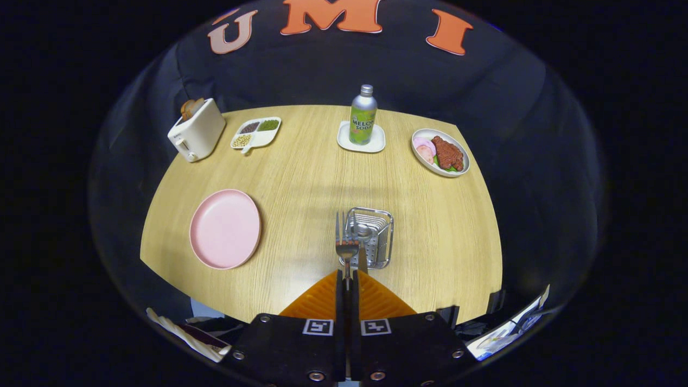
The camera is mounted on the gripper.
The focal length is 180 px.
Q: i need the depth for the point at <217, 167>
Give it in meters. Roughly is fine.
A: 0.43m.
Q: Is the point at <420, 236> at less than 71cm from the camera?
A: Yes.
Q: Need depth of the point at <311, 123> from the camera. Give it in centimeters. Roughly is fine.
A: 54cm.
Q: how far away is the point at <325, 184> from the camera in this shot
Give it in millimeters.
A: 406mm.
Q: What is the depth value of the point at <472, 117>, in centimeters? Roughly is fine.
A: 55cm.
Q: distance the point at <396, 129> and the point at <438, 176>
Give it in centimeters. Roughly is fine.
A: 23cm.
